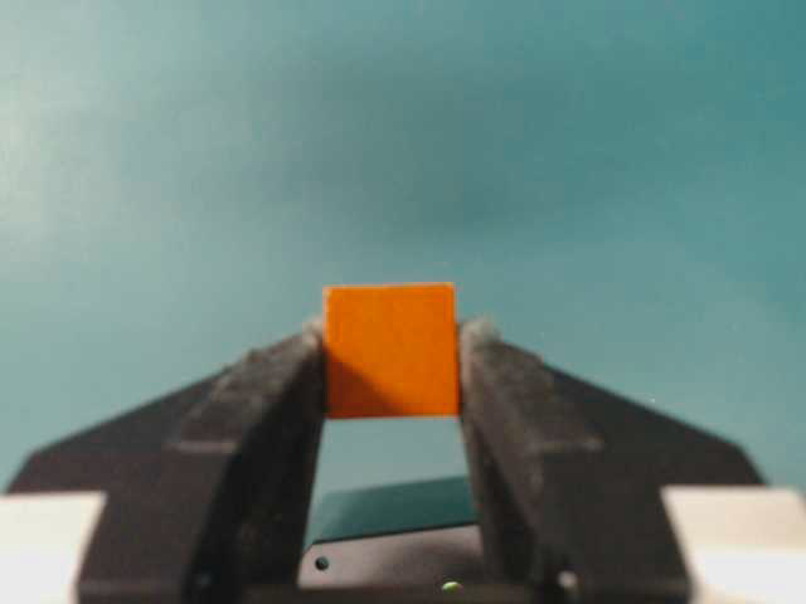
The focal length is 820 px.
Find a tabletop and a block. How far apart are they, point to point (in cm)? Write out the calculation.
Tabletop: at (605, 151), depth ≈ 32.1 cm
Block: at (392, 351), depth ≈ 14.7 cm
Gap across the image ≈ 10.8 cm
Depth gap = 32.1 - 14.7 = 17.4 cm
Total distance = √(gap across the image² + depth gap²) = √(10.8² + 17.4²) = 20.5 cm
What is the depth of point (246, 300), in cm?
32.5
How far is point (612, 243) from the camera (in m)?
0.318
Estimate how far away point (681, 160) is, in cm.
31.9
